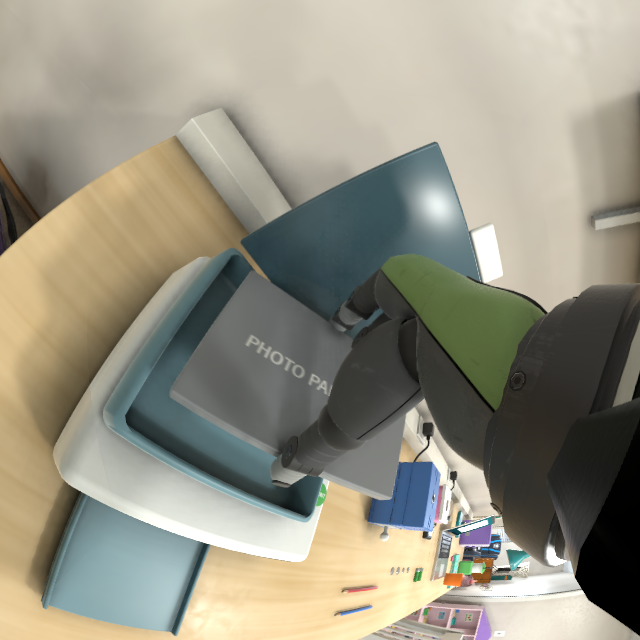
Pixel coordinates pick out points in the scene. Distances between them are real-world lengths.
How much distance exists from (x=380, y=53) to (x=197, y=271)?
0.961 ft

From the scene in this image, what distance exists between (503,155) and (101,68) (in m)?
0.601

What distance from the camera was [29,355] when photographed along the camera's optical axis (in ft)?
0.451

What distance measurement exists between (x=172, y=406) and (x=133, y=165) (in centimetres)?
23.5

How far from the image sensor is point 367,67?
238mm

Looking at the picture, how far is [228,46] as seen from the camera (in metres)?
0.239

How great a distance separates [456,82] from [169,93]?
0.371 metres

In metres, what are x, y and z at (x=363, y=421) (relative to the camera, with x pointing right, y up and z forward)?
(0.015, -0.035, 0.097)

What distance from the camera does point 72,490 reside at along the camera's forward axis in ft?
0.457

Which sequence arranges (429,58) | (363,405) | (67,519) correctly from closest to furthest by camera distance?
(363,405) < (67,519) < (429,58)

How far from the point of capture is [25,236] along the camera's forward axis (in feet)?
0.457

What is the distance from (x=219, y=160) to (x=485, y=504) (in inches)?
86.80

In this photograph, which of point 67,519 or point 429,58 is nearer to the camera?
point 67,519

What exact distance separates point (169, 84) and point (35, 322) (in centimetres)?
35.8

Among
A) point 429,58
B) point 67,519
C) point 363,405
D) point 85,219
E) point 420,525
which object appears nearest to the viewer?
point 363,405

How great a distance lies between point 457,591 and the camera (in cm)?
247.8

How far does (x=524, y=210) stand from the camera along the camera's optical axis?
30.1 centimetres

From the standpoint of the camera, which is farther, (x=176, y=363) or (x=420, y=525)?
(x=420, y=525)

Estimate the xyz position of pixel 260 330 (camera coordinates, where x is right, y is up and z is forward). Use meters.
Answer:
(-0.036, -0.006, 0.176)

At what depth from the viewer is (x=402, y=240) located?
0.641 ft

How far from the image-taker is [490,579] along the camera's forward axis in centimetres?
302.8

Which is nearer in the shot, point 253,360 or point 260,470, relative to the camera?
point 253,360

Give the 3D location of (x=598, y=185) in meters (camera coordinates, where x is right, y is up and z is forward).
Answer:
(0.354, 0.171, 0.230)
